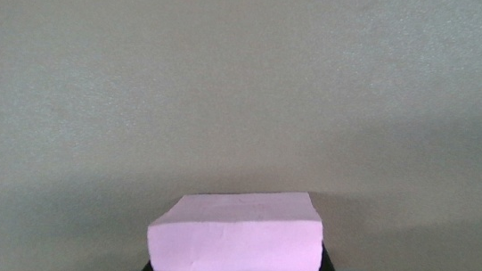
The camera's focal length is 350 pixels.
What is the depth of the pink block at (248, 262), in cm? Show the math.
True span ≈ 5.9 cm
Opposite edges: (151, 262), (320, 262)
Span in the image = 320 − 151 = 169 px
Distance from the camera = focal length × true span ÷ span in the image = 350 × 5.9 ÷ 169 = 12.2 cm
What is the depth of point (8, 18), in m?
0.18
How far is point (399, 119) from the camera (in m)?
0.18
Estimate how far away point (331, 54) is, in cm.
17.9
